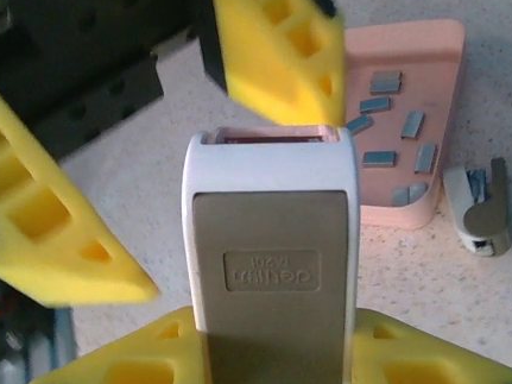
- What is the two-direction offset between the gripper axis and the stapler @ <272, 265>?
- Left: 0.2 cm and up: 2.5 cm.
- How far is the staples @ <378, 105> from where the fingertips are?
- 34.2 cm.
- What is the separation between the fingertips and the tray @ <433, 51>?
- 37.0 cm.
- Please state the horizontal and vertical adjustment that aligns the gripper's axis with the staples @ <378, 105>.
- Right: 8.9 cm and down: 6.4 cm.
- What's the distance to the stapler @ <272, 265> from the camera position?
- 7.4 cm.
